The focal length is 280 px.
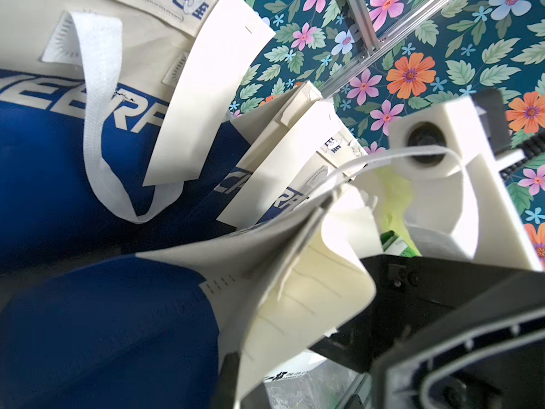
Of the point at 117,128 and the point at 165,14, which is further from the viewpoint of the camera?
the point at 117,128

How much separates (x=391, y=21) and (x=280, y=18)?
349 mm

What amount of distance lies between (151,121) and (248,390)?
0.193 metres

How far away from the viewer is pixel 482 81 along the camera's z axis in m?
0.742

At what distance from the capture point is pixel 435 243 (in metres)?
0.134

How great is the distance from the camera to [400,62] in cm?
83.9

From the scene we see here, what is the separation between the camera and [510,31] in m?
0.725

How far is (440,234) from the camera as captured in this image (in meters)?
0.124

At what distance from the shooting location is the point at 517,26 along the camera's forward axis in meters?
0.719

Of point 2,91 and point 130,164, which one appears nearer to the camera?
point 2,91

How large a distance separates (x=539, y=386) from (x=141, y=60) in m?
0.224

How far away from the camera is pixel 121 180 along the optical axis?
21.5cm

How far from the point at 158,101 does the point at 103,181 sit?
68 millimetres

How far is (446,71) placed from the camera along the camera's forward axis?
2.569 ft

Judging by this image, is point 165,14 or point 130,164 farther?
point 130,164

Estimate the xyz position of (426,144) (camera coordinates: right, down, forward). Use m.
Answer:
(0.067, -0.024, 0.131)

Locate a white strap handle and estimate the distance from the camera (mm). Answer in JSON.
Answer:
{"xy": [101, 108], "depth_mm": 148}

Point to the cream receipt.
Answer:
(308,301)

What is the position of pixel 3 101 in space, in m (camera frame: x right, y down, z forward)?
(-0.141, -0.051, 0.134)
